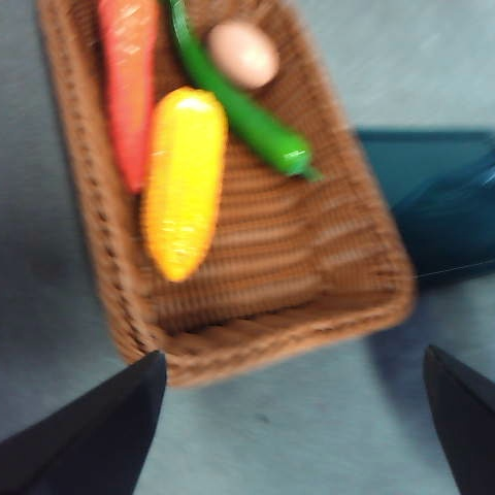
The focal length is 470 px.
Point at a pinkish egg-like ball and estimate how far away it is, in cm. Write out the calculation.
Location: (242, 53)
Edge pixels: (217, 25), (271, 79)
Size in the image = sqrt((271 - 217)**2 + (79 - 25)**2) = 76 px
Actual size ~ 6.0 cm
Depth = focal length * actual size / size in the image = 470 * 6.0 / 76 = 37.1 cm
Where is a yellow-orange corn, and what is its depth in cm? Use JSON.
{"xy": [183, 180], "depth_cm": 29.2}
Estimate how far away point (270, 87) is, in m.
0.406
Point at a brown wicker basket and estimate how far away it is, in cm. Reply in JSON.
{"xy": [299, 309], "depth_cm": 33.3}
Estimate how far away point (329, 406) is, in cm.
33.4
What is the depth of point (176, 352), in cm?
24.5
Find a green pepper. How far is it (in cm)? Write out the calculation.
Location: (242, 108)
Edge pixels: (170, 23), (307, 179)
Size in the image = sqrt((307 - 170)**2 + (179 - 23)**2) = 208 px
Actual size ~ 15.6 cm
Depth = focal length * actual size / size in the image = 470 * 15.6 / 208 = 35.2 cm
